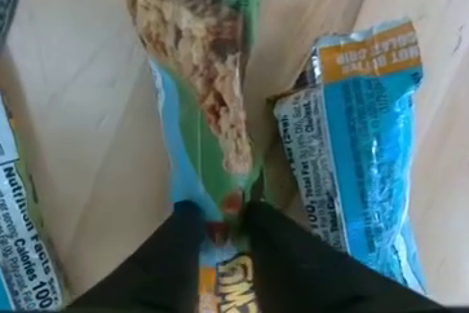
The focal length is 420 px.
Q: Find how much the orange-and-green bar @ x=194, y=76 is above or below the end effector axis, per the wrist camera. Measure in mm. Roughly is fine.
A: Up: 38 millimeters.
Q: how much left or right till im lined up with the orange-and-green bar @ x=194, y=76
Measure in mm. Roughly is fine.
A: Left: 10 millimeters.
